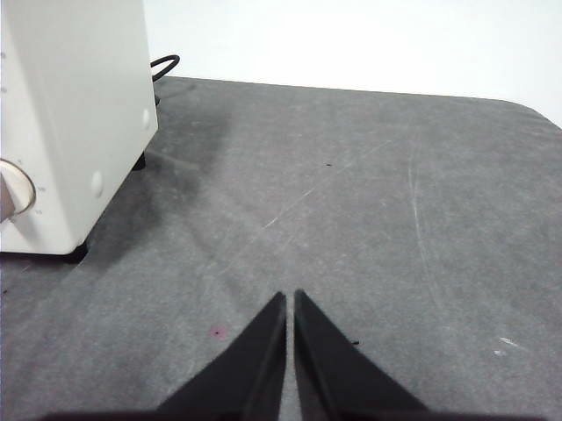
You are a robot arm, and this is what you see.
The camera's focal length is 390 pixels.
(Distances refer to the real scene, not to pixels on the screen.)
Measured point to point, the spot at x=178, y=137 and the spot at x=315, y=265 are 26.3 cm apart.
When the spot at x=178, y=137 and the spot at x=509, y=83 are compared by distance to the camera, the closer is the spot at x=178, y=137.
In this photo, of the spot at x=186, y=150 and the spot at x=295, y=253, the more distant one is the spot at x=186, y=150.
As for the spot at x=549, y=32 and the spot at x=201, y=275, the farther away is the spot at x=549, y=32.
